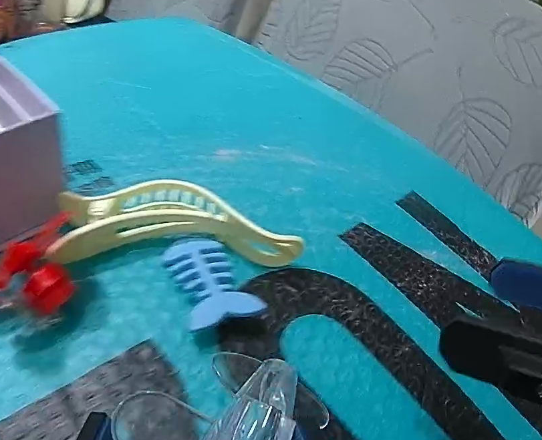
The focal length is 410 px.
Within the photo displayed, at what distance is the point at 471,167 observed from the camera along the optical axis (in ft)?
1.315

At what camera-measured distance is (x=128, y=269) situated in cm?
16.7

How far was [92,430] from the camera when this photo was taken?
0.089m

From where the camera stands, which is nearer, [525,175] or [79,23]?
[525,175]

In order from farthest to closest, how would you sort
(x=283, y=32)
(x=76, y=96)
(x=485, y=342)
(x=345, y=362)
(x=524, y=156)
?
(x=283, y=32)
(x=524, y=156)
(x=76, y=96)
(x=345, y=362)
(x=485, y=342)

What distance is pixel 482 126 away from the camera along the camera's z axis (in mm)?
392

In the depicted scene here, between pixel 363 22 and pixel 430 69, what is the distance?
0.098 m

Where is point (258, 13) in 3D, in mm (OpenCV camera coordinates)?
(-6, -366, 660)

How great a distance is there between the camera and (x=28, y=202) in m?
0.159

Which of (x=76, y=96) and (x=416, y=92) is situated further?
(x=416, y=92)

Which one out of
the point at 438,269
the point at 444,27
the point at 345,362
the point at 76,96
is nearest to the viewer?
the point at 345,362

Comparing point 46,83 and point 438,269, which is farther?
point 46,83

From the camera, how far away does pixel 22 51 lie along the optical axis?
335 mm

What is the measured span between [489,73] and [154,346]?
43.4 cm

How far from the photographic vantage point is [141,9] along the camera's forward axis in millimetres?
764

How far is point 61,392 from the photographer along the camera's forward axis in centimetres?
11.9

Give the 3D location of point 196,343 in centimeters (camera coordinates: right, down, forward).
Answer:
(-2.8, 4.6, 14.8)

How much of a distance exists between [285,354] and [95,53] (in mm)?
335

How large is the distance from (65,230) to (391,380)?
0.529 ft

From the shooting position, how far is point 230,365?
144 millimetres

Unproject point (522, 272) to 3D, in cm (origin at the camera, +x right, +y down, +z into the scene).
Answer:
(11.2, 1.5, 15.7)

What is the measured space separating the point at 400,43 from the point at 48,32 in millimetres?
401
